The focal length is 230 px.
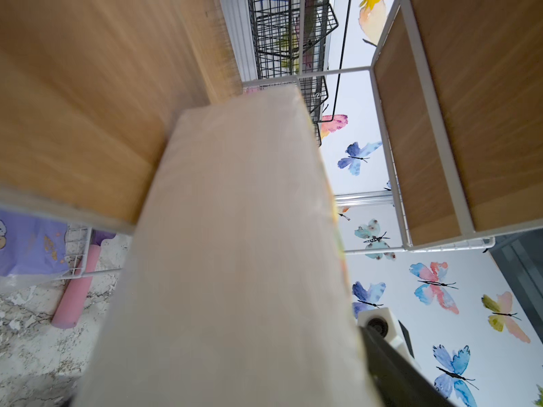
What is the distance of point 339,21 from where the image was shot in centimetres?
44.6

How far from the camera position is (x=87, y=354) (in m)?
0.310

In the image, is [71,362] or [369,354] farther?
[71,362]

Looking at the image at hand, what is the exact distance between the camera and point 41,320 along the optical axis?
0.824ft

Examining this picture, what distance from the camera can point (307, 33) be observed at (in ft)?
1.485

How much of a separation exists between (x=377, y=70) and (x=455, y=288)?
72.0cm

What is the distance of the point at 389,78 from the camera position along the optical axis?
249 mm

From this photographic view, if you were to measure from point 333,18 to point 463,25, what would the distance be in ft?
1.148

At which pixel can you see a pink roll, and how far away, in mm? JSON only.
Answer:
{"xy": [75, 292], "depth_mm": 279}

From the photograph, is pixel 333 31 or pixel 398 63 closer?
pixel 398 63

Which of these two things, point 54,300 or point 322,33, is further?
point 322,33

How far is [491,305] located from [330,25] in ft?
2.674

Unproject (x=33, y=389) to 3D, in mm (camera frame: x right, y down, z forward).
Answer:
(-267, 195, 237)

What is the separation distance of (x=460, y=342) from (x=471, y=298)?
0.128m

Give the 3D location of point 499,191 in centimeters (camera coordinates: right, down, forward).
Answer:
(12.4, -0.6, 13.2)

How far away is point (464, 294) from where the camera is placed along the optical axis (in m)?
0.699

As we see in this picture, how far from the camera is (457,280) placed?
2.366ft

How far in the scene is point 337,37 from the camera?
1.530 ft
